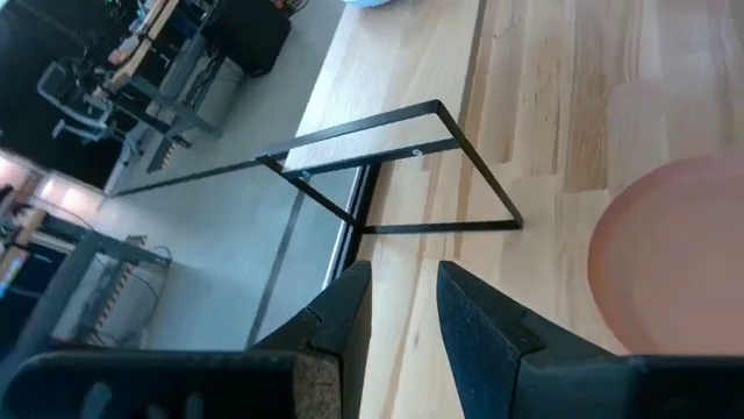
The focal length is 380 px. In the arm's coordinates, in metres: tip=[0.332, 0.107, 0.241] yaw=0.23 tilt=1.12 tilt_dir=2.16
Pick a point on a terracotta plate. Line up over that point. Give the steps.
Terracotta plate: at (667, 239)
Spot straight below the gripper: (595, 407)
Gap right in the picture ≈ 0.089 m
Gap up in the picture ≈ 0.109 m
Picture right, in the arm's axes = (cos(yaw), sin(yaw)) = (cos(0.23), sin(0.23)) = (0.974, 0.228)
Picture up, in the arm's axes = (-sin(yaw), cos(yaw)) = (-0.228, 0.974)
Move = gap right × picture right + gap up × picture up = 0.089 × (0.974, 0.228) + 0.109 × (-0.228, 0.974) = (0.062, 0.126) m
Goal = tip + move = (0.332, 0.107) + (0.062, 0.126) = (0.394, 0.233) m
Distance to move = √(0.062² + 0.126²) = 0.140 m
Lined up to begin with (within 0.02 m)? 0.140 ≥ 0.02, so no
